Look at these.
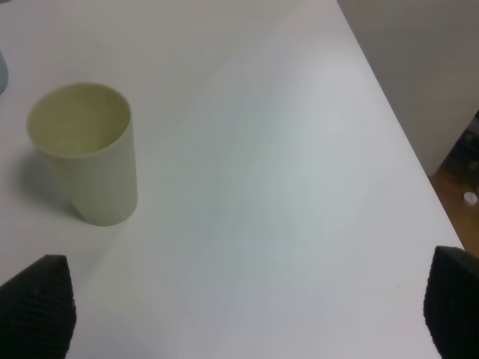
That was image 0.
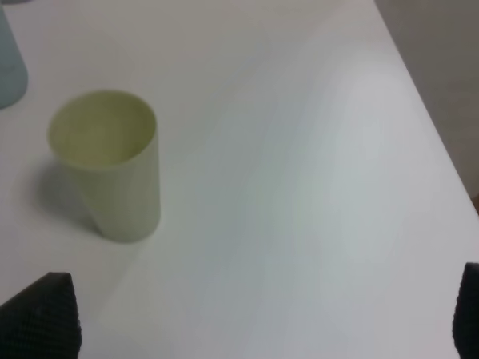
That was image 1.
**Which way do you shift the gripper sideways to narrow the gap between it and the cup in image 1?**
Left.

